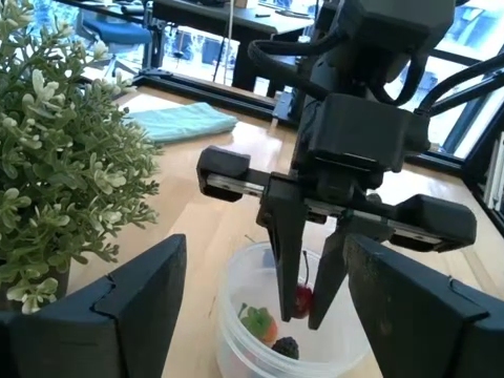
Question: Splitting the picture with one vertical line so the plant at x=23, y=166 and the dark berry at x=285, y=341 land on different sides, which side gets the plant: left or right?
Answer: Left

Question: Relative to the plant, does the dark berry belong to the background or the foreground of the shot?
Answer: The background

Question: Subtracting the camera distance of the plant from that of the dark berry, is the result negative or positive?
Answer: Positive

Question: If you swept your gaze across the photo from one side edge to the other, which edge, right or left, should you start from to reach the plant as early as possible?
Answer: Left

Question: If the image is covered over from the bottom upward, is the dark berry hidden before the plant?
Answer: Yes

